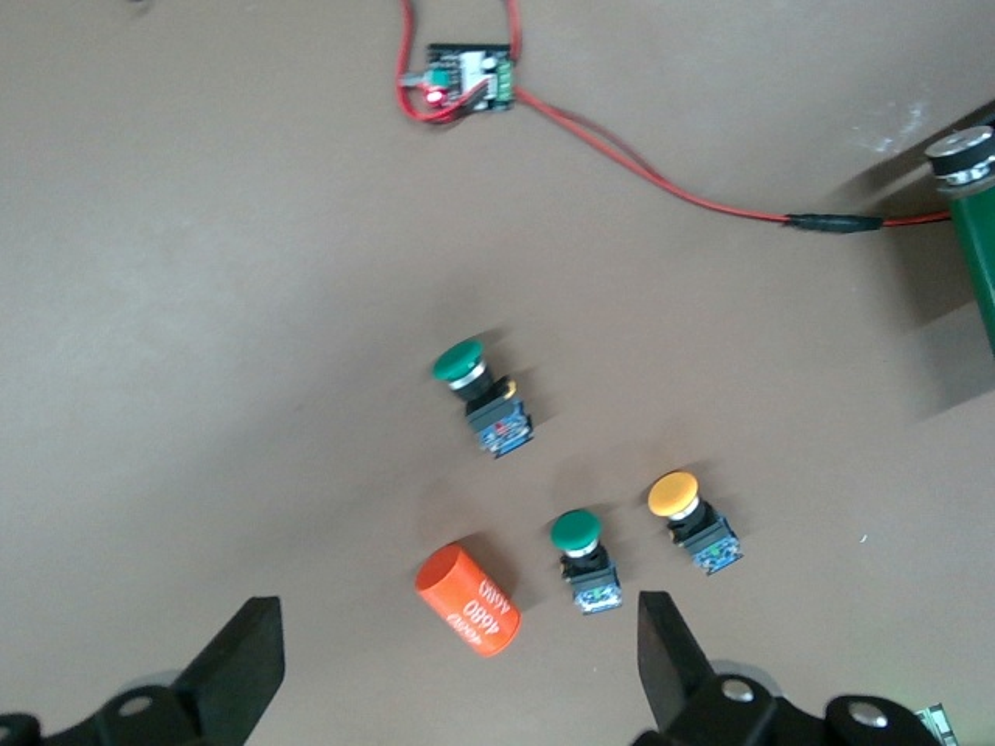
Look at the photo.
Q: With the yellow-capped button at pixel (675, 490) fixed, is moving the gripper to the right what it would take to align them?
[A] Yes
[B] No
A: A
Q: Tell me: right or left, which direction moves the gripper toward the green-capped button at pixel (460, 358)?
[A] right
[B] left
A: B
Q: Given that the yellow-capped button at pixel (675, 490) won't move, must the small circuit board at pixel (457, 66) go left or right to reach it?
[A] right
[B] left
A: A
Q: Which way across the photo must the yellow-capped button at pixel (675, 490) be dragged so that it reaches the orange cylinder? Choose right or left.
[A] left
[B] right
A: A
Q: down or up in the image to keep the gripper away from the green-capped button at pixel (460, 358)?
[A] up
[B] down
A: B
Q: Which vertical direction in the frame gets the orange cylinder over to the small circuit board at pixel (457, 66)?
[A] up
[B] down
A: A
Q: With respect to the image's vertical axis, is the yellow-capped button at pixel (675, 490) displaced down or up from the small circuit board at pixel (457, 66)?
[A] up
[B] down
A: B
